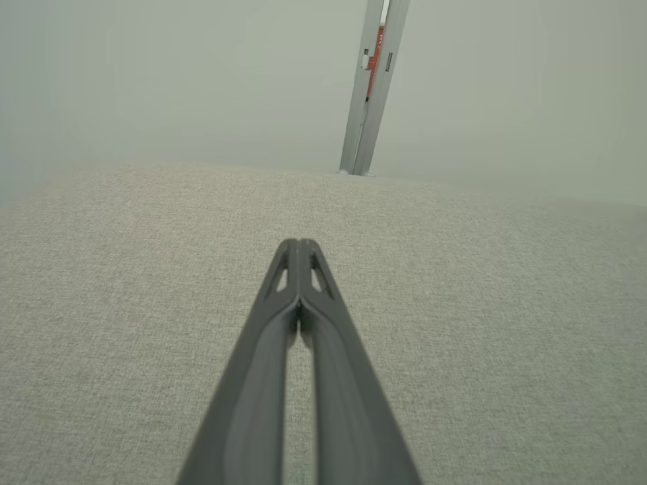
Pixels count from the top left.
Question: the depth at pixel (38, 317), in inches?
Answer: 8.1 in

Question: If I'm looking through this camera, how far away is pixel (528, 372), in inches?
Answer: 9.1 in

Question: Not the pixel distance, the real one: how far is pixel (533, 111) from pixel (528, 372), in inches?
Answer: 28.9 in

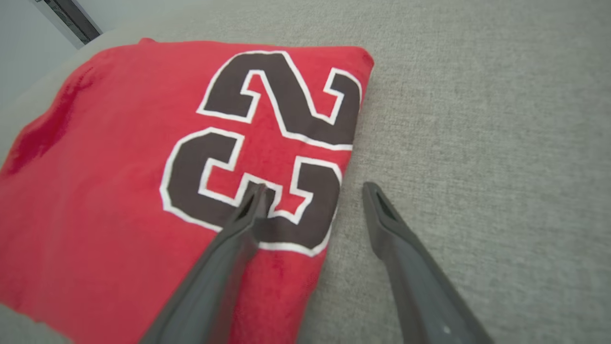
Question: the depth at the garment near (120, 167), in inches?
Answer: 4.3 in

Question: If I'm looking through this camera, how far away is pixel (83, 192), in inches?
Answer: 4.2 in

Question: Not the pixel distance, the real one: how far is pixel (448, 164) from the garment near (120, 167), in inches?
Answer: 6.0 in

